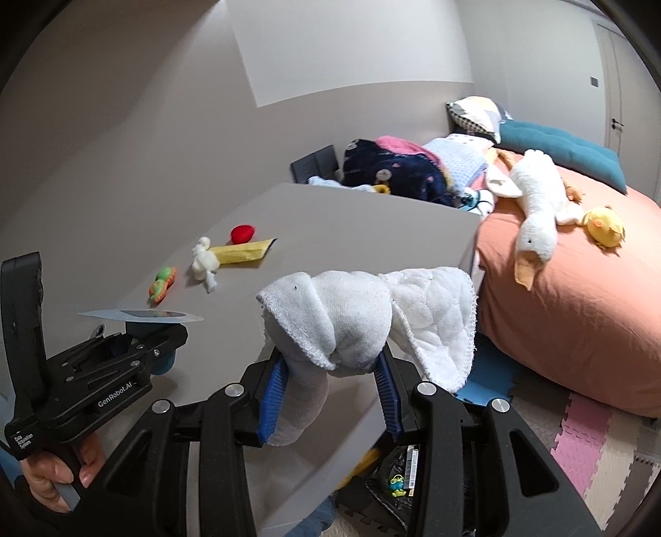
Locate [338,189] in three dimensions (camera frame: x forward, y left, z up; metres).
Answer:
(0.514, -0.015, 0.189)

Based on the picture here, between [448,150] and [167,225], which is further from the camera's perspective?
[448,150]

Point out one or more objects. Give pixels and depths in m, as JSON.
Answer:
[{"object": "white cloth", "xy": [364, 318], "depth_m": 0.096}]

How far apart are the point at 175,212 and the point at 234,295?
0.923 feet

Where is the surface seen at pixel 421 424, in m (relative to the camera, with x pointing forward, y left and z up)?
(0.065, -0.027, -0.044)

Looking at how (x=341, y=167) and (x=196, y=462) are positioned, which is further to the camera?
(x=341, y=167)

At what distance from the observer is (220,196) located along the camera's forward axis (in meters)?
0.520

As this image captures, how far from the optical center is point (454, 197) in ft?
2.428

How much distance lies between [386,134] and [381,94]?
0.176 meters

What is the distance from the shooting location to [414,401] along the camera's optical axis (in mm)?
74

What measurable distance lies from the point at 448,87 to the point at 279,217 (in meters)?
1.694

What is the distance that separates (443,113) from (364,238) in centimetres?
151.0

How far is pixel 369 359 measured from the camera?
98 mm

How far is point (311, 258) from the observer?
1.151 ft

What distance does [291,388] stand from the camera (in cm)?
11.2

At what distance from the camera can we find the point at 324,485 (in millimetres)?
203

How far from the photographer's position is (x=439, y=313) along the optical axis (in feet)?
0.372

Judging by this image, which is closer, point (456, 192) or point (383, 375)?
point (383, 375)
